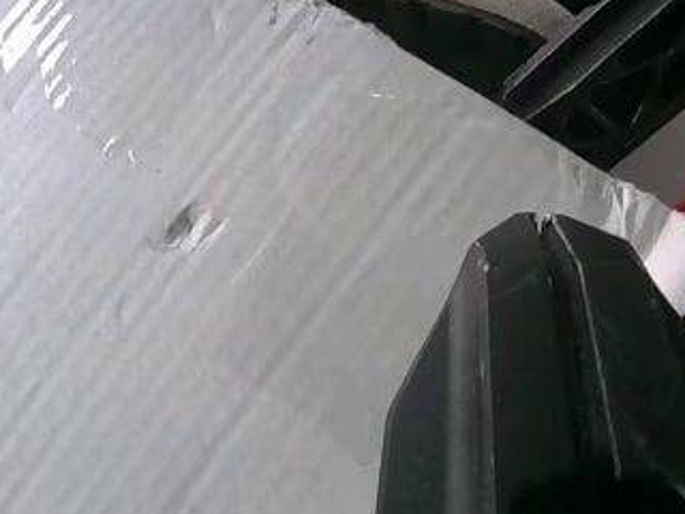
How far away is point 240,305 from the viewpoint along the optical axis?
0.13 metres

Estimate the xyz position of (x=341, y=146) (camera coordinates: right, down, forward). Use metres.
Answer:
(0.000, -0.017, 0.130)

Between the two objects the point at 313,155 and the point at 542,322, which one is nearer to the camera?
the point at 542,322

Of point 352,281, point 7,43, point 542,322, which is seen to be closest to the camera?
point 542,322

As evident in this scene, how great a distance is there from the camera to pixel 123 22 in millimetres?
151

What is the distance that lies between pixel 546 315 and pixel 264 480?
62 mm

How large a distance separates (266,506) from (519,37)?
0.10 m

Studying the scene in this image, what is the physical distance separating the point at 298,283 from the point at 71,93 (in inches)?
2.20

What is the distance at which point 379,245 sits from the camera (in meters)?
0.12

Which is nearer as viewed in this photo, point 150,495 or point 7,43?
point 150,495

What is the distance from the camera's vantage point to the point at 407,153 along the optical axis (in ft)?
0.41

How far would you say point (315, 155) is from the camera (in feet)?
0.43

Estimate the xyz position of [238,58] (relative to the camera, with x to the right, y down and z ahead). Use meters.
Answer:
(-0.017, -0.033, 0.142)

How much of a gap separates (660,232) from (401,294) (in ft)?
0.12

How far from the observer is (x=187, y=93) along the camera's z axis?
0.467ft

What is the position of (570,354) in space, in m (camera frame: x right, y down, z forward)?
(0.018, 0.008, 0.065)

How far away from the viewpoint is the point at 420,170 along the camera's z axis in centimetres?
12.4

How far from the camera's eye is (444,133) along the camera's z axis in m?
0.12

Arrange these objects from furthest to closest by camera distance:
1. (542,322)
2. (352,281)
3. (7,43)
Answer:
(7,43) > (352,281) > (542,322)

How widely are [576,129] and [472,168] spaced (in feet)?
0.13

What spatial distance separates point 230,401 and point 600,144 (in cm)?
7.9

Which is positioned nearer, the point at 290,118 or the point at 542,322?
the point at 542,322

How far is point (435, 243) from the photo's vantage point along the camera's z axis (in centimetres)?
11.9
